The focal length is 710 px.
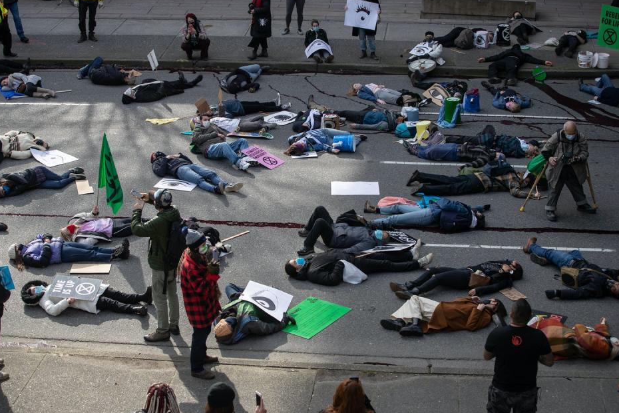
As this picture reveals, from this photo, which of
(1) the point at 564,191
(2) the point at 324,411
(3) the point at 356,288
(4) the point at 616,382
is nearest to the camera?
(2) the point at 324,411

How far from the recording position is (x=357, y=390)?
536 cm

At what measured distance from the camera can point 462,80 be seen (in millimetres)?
17667

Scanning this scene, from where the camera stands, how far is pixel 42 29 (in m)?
21.1

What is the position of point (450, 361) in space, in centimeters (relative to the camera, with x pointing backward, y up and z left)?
(-823, -179, -164)

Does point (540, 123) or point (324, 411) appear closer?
point (324, 411)

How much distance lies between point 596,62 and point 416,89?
4.73 m

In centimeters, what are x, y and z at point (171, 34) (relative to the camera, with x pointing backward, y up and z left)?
(-2046, 493, 398)

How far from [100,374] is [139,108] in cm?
941

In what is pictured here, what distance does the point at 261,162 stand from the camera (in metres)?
13.4

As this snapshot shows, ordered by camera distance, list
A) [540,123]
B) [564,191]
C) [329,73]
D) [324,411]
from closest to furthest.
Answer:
[324,411]
[564,191]
[540,123]
[329,73]

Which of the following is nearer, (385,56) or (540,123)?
(540,123)

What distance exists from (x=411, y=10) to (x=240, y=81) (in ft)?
25.4

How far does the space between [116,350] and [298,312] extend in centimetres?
230

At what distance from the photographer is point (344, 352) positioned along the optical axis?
845cm

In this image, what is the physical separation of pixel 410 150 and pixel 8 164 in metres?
7.72

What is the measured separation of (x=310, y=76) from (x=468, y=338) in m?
10.8

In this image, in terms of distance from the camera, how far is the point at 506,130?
48.7 feet

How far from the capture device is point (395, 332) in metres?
8.79

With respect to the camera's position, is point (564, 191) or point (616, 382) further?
point (564, 191)

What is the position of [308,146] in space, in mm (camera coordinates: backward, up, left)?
(-13990, 1186, 19)

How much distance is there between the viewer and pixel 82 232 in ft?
35.6

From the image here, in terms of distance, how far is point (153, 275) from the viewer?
8.37 meters
